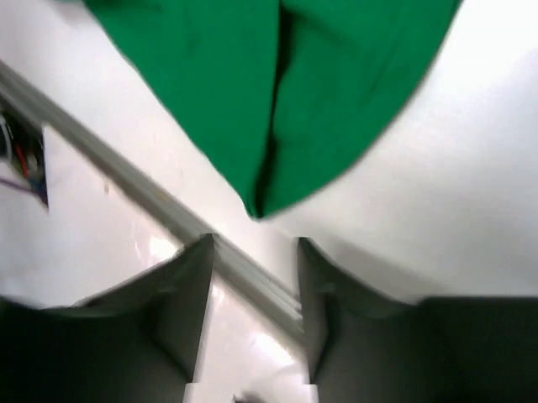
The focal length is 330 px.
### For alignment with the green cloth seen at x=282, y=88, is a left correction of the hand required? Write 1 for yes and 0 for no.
0

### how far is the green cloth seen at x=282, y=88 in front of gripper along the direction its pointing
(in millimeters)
77 mm

